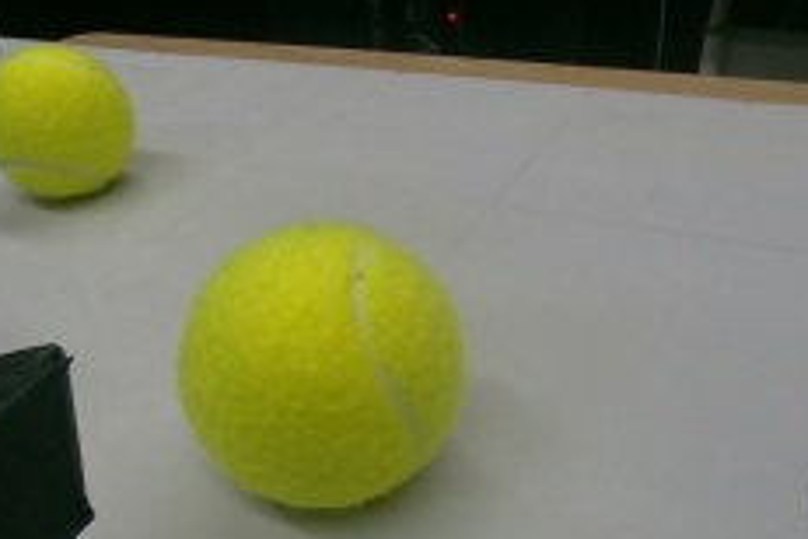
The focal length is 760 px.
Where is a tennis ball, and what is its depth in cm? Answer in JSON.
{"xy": [323, 348], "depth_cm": 15.0}
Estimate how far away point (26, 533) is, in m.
0.08
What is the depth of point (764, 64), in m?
1.47
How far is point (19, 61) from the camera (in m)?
0.32
